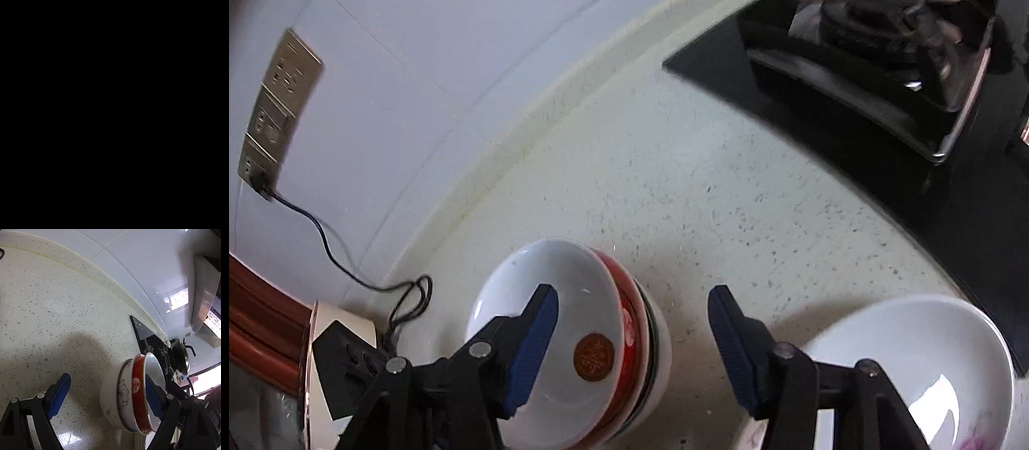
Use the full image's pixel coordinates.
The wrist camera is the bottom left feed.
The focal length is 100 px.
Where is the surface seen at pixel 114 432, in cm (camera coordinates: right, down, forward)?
(0.9, 15.8, 12.8)

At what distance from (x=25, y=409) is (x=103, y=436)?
13.0 centimetres

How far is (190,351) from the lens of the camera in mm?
1329

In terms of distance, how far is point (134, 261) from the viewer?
0.837 ft

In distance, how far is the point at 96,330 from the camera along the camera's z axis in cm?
20.0

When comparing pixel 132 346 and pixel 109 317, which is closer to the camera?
pixel 109 317

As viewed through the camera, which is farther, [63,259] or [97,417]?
[63,259]

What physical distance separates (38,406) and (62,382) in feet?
0.12

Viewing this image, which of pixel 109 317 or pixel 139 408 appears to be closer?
pixel 139 408

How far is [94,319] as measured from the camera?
21.0 cm

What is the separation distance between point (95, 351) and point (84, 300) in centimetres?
11.3

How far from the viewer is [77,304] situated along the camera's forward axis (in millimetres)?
186

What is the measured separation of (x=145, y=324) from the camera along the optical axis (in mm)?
550

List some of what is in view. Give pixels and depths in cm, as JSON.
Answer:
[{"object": "white flowered bowl", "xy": [115, 392], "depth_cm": 10.0}]

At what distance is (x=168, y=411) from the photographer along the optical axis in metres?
0.05

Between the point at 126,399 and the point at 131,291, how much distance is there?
0.39 meters

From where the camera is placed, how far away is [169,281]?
0.34m

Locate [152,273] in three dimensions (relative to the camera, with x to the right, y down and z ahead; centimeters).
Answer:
(15.5, -24.0, 30.2)
